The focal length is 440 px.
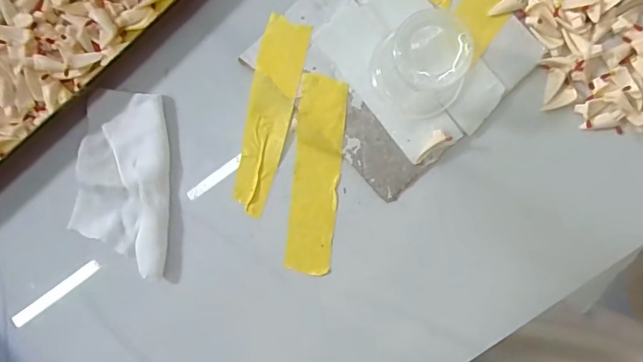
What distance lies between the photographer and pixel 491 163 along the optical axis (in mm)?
185

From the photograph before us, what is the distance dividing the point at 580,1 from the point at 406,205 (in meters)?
0.106

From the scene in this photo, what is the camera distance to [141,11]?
18.7 cm

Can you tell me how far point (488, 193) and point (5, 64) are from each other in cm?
20.8

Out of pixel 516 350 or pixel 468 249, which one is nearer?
pixel 468 249

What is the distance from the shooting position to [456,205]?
0.615 feet

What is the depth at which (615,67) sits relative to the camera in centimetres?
17.7

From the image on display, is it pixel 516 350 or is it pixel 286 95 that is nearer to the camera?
pixel 286 95

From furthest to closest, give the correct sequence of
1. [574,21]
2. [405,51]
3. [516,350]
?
1. [516,350]
2. [574,21]
3. [405,51]

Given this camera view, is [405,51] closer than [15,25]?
Yes

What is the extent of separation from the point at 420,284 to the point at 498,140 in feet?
0.227

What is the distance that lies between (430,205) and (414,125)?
0.035 m

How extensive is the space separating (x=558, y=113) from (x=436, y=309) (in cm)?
9.7

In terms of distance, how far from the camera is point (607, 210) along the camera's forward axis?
18.4 cm

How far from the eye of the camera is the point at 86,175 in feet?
0.619

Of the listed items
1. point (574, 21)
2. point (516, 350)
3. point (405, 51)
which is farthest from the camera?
point (516, 350)

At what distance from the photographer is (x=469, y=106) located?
0.594 ft

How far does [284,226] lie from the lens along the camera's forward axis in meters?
0.192

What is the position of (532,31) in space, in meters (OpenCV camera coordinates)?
(0.086, -0.061, 0.181)

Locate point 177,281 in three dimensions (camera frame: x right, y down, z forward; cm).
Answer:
(-6.3, 4.4, 19.3)

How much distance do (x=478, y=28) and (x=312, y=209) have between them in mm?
101

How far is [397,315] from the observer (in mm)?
191

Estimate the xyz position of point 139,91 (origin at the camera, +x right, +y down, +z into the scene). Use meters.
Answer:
(-0.079, -0.039, 0.192)
